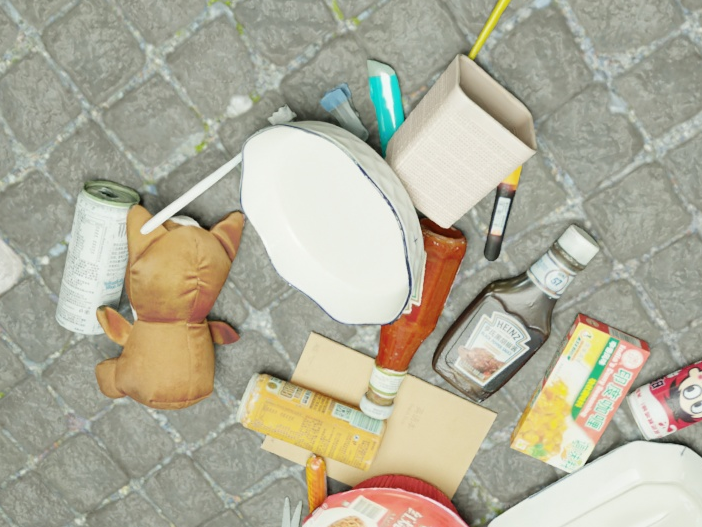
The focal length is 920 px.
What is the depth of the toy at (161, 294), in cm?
89.8
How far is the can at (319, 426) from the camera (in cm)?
93.5
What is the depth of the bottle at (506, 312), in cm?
88.6
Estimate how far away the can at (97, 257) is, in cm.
91.0
